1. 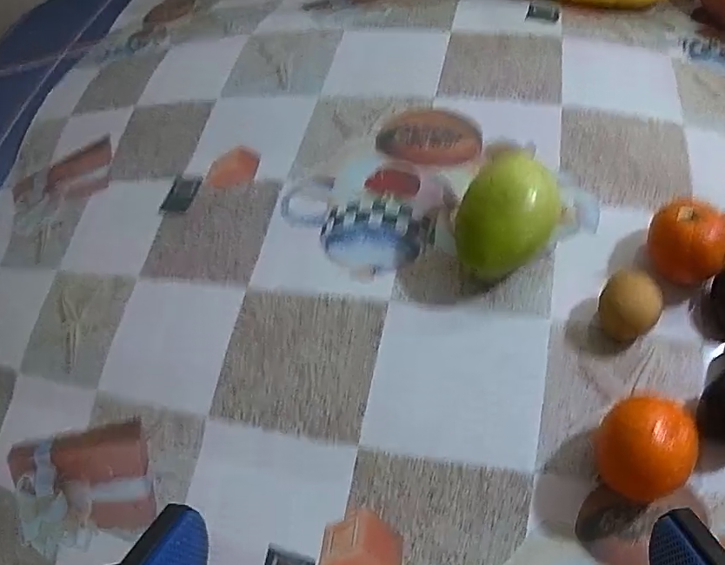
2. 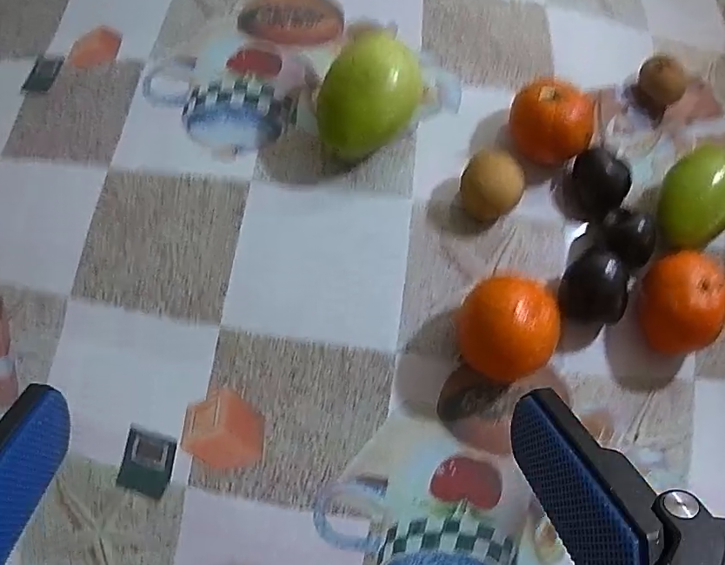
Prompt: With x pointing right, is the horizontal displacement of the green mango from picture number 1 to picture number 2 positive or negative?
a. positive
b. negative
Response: b.

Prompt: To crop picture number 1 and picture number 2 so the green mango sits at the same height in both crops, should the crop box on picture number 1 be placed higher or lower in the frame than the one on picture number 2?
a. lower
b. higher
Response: a.

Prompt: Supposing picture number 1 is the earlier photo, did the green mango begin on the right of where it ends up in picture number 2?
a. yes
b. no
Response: a.

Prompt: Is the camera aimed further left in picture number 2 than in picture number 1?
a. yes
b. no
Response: b.

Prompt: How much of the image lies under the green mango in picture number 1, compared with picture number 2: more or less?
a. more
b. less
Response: b.

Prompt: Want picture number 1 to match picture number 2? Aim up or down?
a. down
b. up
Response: a.

